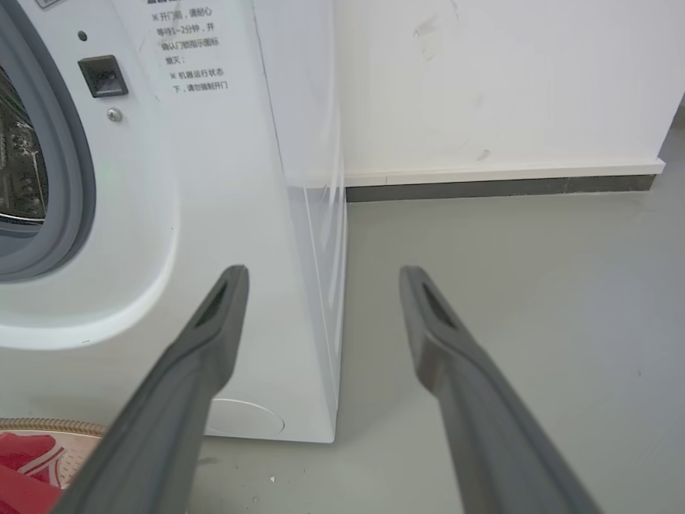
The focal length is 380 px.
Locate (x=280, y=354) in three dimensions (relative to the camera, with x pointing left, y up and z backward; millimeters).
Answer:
(60, -94, -365)

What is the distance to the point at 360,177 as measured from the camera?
912mm

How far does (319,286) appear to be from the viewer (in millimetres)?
367

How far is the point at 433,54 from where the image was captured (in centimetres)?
73.1

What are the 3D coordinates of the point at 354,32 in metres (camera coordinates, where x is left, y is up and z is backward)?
(-0.023, 0.421, -0.712)

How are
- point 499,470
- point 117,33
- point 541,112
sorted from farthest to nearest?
point 541,112 → point 117,33 → point 499,470

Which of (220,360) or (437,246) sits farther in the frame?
(437,246)

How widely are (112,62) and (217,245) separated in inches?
5.06

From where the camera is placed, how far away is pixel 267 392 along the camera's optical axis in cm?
41.5

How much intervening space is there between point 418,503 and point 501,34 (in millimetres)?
765

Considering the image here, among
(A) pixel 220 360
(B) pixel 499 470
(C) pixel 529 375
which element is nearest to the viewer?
(B) pixel 499 470

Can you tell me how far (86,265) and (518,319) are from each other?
62.6 centimetres

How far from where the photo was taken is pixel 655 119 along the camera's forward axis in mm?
779

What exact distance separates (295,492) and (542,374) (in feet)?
1.27

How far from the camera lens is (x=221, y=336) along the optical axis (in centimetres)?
8.5

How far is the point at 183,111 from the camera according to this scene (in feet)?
0.68

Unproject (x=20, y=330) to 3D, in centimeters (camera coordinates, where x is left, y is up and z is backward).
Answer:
(34.8, -8.0, -38.5)

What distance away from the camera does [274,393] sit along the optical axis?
41.7 centimetres

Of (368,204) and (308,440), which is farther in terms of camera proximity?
(368,204)

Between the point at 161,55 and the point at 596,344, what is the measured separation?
26.98 inches

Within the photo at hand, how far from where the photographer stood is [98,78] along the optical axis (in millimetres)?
215

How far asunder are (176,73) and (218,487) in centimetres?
50.3

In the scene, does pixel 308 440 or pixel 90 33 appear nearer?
pixel 90 33
